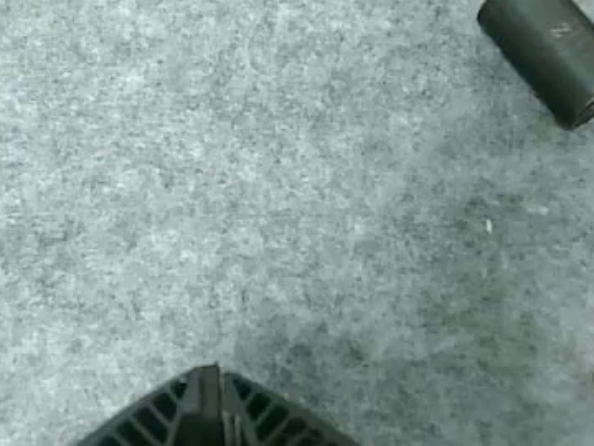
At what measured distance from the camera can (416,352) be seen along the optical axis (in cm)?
15.8

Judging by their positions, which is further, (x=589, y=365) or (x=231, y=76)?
(x=231, y=76)

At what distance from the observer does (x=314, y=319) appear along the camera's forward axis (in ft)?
0.524

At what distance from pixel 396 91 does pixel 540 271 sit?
5.3 cm

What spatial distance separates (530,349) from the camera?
6.25 inches

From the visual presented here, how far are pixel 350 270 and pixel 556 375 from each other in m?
0.048

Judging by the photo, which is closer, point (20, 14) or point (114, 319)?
point (114, 319)

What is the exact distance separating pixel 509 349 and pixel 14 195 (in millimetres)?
114

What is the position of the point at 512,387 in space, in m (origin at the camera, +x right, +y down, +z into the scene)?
(0.045, 0.034, 0.156)

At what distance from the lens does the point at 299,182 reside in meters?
0.170

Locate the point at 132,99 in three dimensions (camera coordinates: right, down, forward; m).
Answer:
(-0.039, -0.029, 0.176)

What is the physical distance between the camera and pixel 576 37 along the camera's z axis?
0.540 ft

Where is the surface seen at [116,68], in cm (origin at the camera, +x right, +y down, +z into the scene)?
(-4.3, -3.7, 17.9)

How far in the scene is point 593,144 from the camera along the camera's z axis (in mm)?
175

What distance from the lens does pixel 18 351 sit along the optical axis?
6.14 inches

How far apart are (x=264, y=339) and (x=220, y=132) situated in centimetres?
5.0

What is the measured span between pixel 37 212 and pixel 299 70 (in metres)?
0.069

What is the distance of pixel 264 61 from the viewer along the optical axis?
180 mm

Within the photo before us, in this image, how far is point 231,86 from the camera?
0.583 ft

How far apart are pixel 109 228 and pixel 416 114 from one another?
75 millimetres

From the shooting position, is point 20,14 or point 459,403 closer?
point 459,403
